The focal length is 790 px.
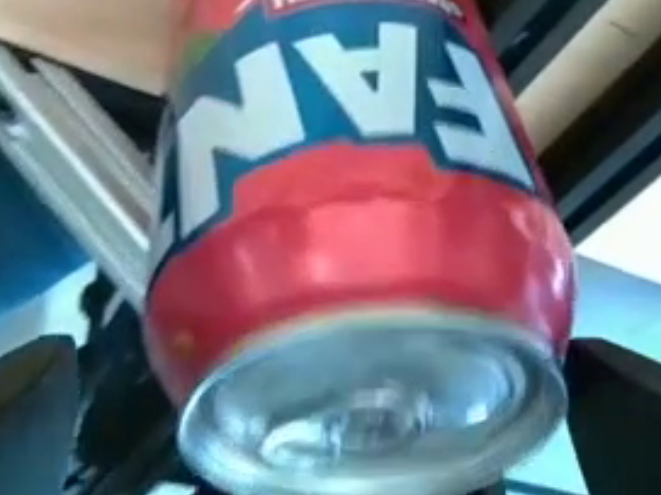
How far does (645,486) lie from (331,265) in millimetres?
43

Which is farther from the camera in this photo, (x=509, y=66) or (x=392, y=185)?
(x=509, y=66)

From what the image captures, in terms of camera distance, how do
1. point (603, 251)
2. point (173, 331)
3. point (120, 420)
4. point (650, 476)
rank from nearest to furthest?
point (650, 476) → point (173, 331) → point (603, 251) → point (120, 420)

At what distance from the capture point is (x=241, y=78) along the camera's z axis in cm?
12.2

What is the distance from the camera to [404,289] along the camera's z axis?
3.90 inches

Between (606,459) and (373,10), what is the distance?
7.4 cm

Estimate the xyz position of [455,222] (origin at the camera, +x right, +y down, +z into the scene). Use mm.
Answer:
(16, -3, 104)

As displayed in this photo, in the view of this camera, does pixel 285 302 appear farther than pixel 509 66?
No

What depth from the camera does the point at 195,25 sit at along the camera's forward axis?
0.467 ft

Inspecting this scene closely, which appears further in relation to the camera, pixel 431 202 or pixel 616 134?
pixel 616 134

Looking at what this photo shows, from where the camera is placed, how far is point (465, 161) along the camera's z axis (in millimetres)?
110

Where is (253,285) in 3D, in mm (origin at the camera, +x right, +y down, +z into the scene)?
(-10, 5, 102)

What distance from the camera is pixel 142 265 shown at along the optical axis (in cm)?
17.1

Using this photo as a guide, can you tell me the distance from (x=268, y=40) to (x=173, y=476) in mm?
277

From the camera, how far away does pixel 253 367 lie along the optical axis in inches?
4.06

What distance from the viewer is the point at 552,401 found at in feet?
0.37

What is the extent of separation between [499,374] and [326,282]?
0.091ft

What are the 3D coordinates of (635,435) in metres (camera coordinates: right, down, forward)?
(0.033, 0.021, 0.091)

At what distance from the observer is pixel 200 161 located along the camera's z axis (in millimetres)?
117

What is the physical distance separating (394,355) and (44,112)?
0.13 m

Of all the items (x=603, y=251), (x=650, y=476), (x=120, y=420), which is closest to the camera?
(x=650, y=476)

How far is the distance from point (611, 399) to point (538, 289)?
17 millimetres

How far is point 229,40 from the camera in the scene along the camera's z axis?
13.0cm
